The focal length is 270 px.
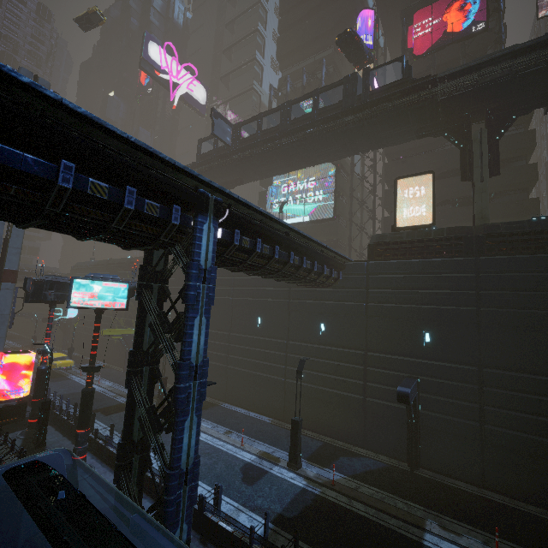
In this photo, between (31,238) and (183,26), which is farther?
(31,238)

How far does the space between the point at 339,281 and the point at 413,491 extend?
11979mm

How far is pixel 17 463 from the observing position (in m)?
6.03

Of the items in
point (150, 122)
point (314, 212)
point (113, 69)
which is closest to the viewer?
point (314, 212)

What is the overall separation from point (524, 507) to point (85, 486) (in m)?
20.1

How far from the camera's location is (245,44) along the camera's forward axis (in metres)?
52.9

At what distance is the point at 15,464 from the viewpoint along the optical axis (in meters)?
6.00

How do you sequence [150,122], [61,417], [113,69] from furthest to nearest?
[113,69] > [150,122] > [61,417]

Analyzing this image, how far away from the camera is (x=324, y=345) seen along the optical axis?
65.2 feet

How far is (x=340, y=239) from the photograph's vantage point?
3331 centimetres

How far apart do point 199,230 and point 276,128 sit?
827 inches

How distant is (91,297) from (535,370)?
22.2m

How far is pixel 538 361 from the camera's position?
1350 centimetres

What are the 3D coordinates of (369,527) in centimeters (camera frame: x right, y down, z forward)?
(382, 1012, 1096)

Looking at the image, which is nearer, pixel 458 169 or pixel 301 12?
pixel 458 169

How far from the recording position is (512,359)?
1403cm

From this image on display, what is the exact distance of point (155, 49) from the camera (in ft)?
153

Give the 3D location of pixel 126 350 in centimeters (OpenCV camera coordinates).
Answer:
(-1722, 893, 3194)

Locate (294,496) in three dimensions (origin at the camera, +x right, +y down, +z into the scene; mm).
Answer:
(917, 10130, 12492)

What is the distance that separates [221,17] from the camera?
57375 mm

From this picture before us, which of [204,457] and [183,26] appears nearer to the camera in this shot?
[204,457]

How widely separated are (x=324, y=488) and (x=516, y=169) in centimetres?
2832

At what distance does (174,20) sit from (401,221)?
80386mm
